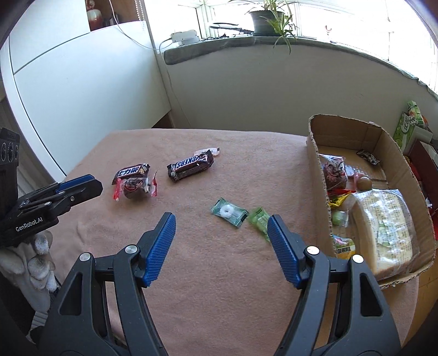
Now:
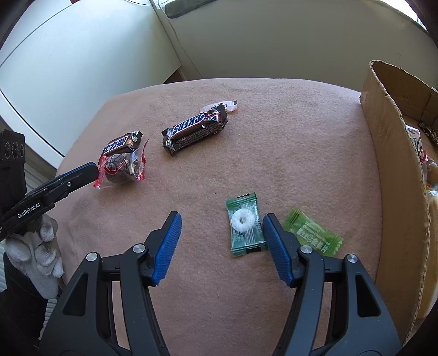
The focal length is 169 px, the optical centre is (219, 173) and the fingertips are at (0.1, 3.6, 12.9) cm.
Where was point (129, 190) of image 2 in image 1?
[142, 203]
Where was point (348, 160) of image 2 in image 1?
[291, 183]
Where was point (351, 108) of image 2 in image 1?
[298, 150]
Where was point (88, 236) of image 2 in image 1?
[101, 237]
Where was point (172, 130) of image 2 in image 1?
[176, 165]
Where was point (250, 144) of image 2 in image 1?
[227, 176]
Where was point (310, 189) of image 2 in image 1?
[263, 200]
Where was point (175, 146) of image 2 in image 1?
[178, 176]
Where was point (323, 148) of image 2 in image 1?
[273, 177]
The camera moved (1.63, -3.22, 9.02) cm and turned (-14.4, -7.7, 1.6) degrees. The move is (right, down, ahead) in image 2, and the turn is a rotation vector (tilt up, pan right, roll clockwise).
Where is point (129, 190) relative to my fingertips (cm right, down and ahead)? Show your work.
Same point in image 1: (142, 203)
Lens distortion: large, but it mostly cancels out here
Without the rotation = (142, 203) rotated by (14.4, 7.7, -1.6) degrees = (169, 161)
Disparity in x = 169 - 129 = 40 px
Pixels from centre = 169 - 219 = -50 px
Depth = (focal length * move right - pixels from centre * move ahead) / disparity = (169 * 1.63 - (-50) * 9.02) / 40 = (275.47 - (-451)) / 40 = 726.47 / 40 = 18.2 cm
Right of the camera: about -10.8 cm
Down from the camera: about 2.1 cm
From the fingertips = (right, down, depth) - fingertips = (-10.8, 2.1, 18.2) - (0.1, 3.6, 12.9) = (-10.9, -1.5, 5.3) cm
Would the fingertips close on that exact spot? no
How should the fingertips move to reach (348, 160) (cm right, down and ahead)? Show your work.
Same point in image 1: (291, 183)
Lens distortion: too large to triangulate
Depth by eye: about 11.9 cm
Right of the camera: about 11.6 cm
Down from the camera: about -1.1 cm
From the fingertips = (right, down, depth) - fingertips = (11.6, -1.1, 11.9) - (0.1, 3.6, 12.9) = (11.5, -4.7, -1.0) cm
Would the fingertips close on that exact spot? no
